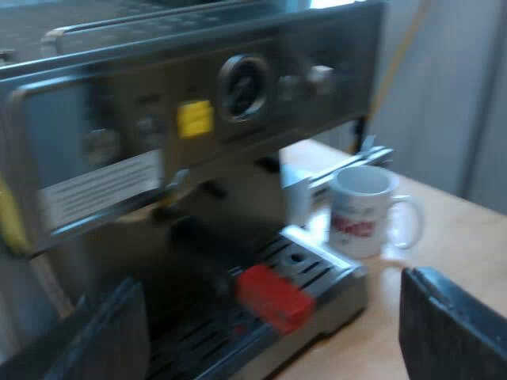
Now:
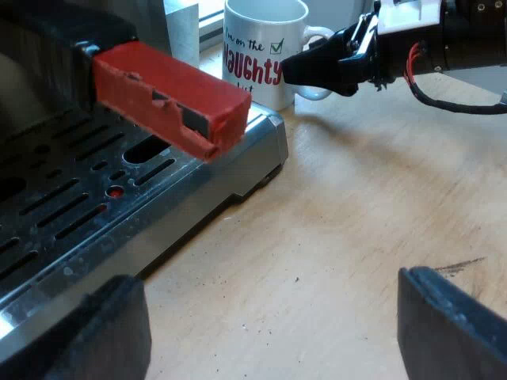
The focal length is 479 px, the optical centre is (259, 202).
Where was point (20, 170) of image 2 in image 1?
[177, 308]
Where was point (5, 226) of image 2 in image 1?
[168, 349]
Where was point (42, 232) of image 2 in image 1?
[189, 355]
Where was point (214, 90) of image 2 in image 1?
[292, 299]
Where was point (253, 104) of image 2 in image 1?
[341, 260]
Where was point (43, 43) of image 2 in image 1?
[210, 266]
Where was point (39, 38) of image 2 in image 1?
[208, 264]
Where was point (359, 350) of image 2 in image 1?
out of view
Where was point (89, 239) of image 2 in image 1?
[219, 363]
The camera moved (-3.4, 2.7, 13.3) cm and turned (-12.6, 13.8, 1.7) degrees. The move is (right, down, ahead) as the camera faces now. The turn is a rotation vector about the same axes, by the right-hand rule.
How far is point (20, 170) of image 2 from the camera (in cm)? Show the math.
Same point in image 1: (177, 308)
Lens distortion: small
Without the rotation = (177, 308) rotated by (12.6, -13.8, -1.7) degrees = (56, 208)
Disparity in y = 208 − 170 = 38 px
Pixels from centre = 208 − 202 = 6 px
Depth = (focal length × move down − pixels from centre × move ahead) ÷ disparity = (479 × 2.7 − 6 × 13.3) ÷ 38 = (1293.3 − 79.8) ÷ 38 = 1213.5 ÷ 38 = 31.9 cm
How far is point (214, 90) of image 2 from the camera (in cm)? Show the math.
Same point in image 1: (292, 299)
Lens distortion: small
Without the rotation = (292, 299) rotated by (12.6, -13.8, -1.7) degrees = (177, 193)
Disparity in y = 193 − 90 = 103 px
Pixels from centre = 193 − 202 = -9 px
Depth = (focal length × move down − pixels from centre × move ahead) ÷ disparity = (479 × 2.7 − (-9) × 13.3) ÷ 103 = (1293.3 − (-119.7)) ÷ 103 = 1413 ÷ 103 = 13.7 cm
